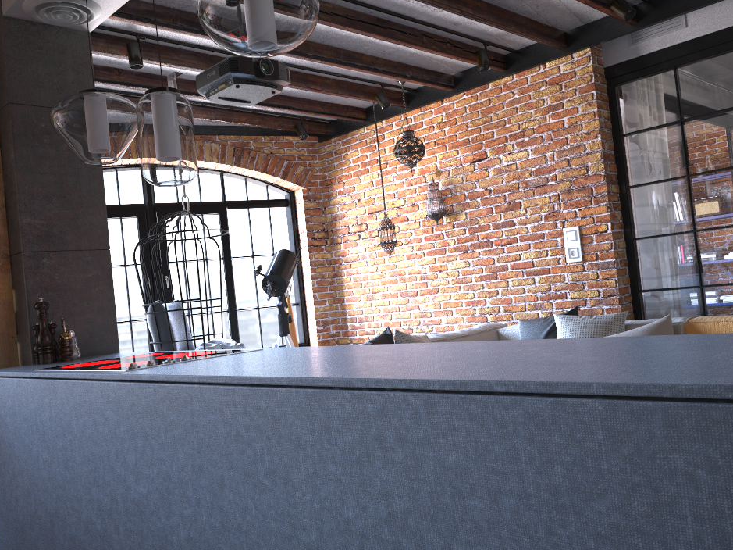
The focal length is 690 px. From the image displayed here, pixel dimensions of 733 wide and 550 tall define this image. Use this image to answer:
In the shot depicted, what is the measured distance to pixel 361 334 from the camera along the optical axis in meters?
6.72

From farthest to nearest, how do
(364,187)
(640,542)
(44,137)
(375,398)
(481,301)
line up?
1. (364,187)
2. (481,301)
3. (44,137)
4. (375,398)
5. (640,542)

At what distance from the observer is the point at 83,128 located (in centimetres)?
276

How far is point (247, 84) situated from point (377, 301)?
3.23 metres

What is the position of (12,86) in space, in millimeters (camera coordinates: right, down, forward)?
(-1593, -849, 3092)

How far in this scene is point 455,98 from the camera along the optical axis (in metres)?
5.78

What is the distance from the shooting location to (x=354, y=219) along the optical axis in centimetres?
671

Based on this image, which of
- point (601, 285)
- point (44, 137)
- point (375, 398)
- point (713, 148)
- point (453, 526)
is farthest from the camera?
point (601, 285)

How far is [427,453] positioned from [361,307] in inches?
218

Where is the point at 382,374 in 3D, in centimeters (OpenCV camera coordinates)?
(3, 19, 129)

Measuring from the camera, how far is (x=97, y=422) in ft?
6.85

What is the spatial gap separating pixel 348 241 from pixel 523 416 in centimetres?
581

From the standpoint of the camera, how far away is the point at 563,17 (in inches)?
186

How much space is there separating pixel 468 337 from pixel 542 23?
225 centimetres

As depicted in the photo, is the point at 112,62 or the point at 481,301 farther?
the point at 481,301

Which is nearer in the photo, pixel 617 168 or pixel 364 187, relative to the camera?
pixel 617 168

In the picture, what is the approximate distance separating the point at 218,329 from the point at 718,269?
133 ft

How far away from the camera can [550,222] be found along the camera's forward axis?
5.23 meters

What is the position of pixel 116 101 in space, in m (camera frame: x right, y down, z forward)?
(-1.01, -0.70, 2.79)

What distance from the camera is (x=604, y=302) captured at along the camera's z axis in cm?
496

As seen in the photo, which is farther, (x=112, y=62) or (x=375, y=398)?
(x=112, y=62)

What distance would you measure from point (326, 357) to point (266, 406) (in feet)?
1.14

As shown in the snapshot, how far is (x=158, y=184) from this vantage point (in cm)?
245
